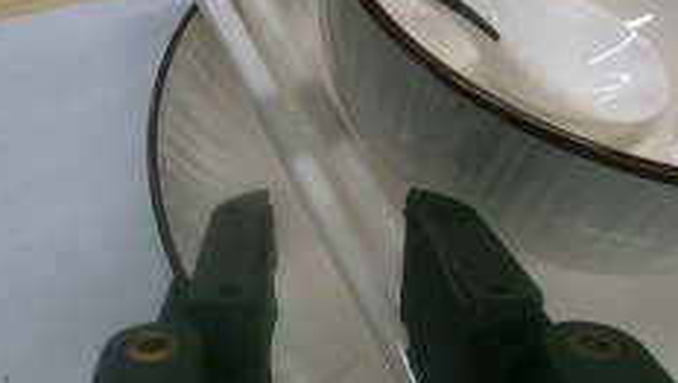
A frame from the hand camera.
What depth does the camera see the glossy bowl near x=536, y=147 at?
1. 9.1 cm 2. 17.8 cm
1.
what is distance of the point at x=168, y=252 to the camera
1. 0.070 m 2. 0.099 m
2.
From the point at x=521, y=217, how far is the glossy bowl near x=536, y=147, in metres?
0.016 m
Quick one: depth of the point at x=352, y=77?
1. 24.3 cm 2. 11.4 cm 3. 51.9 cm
2.
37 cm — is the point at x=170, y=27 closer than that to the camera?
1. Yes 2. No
1.
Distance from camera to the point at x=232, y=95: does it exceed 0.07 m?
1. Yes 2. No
1.
